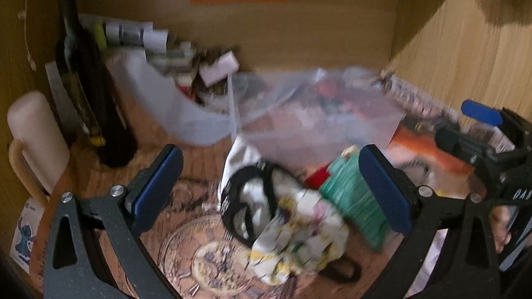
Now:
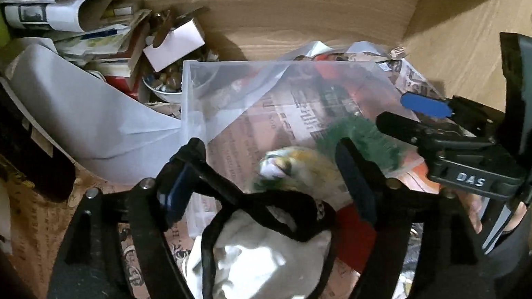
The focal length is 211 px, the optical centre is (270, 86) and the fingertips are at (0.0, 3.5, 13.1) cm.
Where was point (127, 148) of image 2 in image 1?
[185, 130]
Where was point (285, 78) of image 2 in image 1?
[296, 95]
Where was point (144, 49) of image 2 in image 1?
[199, 70]
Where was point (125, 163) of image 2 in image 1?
[183, 139]
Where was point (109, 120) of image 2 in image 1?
[175, 110]
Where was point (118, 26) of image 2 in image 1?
[185, 53]
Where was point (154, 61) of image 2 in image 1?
[205, 78]
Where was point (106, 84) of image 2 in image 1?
[175, 87]
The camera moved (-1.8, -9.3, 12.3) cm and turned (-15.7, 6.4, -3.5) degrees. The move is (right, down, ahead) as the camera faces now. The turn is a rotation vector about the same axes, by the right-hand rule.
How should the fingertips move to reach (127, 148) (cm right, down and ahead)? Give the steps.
Same point in image 1: (185, 130)
Lens distortion: too large to triangulate
Depth ≈ 19.0 cm
Right of the camera ≈ -16.3 cm
Down from the camera ≈ 7.0 cm
Offset = (right, down, depth) − fingertips = (-16.3, 7.0, 19.0) − (0.0, 3.5, 13.1) = (-16.3, 3.5, 5.9) cm
Between the fingers? no
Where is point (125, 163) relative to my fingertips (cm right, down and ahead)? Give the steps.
Same point in image 1: (183, 139)
Lens distortion: too large to triangulate
Depth ≈ 17.6 cm
Right of the camera ≈ -15.7 cm
Down from the camera ≈ 8.4 cm
Offset = (right, down, depth) − fingertips = (-15.7, 8.4, 17.6) − (0.0, 3.5, 13.1) = (-15.7, 4.9, 4.5) cm
Between the fingers? no
